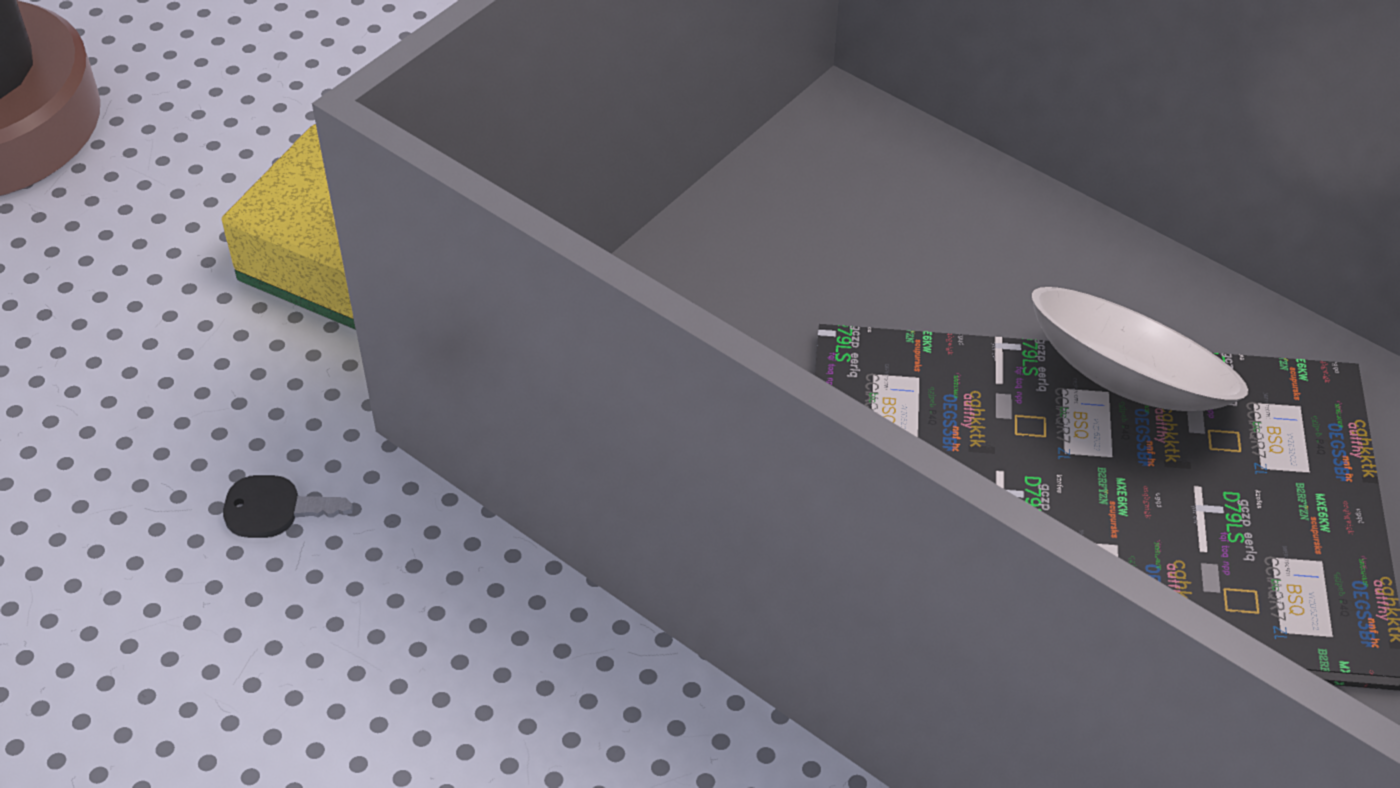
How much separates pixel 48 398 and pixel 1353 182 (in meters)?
0.521

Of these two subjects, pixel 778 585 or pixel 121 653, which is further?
pixel 121 653

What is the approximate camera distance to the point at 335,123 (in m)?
0.624

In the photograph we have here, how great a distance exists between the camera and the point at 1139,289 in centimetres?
80.4

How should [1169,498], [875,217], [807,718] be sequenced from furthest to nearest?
[875,217], [1169,498], [807,718]

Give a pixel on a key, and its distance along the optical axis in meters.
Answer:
[273,506], 0.727 meters

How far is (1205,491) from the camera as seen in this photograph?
72.4 centimetres

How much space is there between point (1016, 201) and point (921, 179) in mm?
43

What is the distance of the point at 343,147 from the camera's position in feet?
2.069

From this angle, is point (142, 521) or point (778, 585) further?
point (142, 521)

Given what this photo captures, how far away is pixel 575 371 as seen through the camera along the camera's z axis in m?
0.621

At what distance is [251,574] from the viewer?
0.712 m

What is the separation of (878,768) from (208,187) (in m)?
0.402

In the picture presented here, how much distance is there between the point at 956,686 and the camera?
23.08 inches

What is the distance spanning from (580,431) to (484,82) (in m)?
0.133

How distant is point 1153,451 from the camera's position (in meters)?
0.737

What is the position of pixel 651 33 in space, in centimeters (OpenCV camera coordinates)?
(-1.9, -14.2, 75.4)

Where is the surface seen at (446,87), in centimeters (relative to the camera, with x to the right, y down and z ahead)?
(-8.8, -10.6, 66.4)
